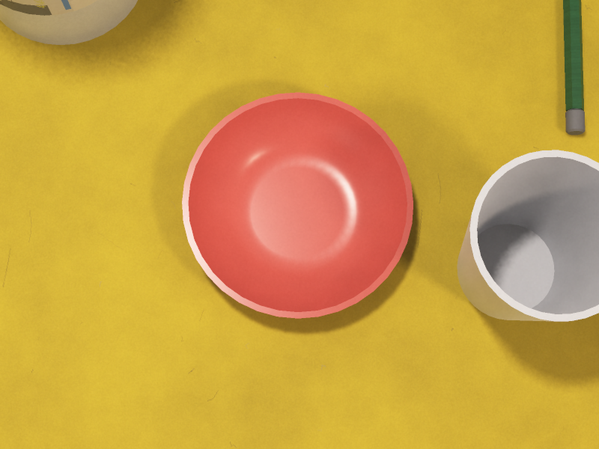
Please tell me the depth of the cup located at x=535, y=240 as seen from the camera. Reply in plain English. The distance from the camera to the cup located at x=535, y=240 is 544 millimeters.
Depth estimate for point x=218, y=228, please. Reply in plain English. The distance from the camera to point x=218, y=228 is 535 millimeters.
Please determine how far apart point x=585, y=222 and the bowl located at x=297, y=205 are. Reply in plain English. Straight-line distance, point x=585, y=222 to the bowl located at x=297, y=205: 141 millimeters.
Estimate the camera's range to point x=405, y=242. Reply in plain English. The distance from the camera to point x=405, y=242 comes out to 521 millimeters.
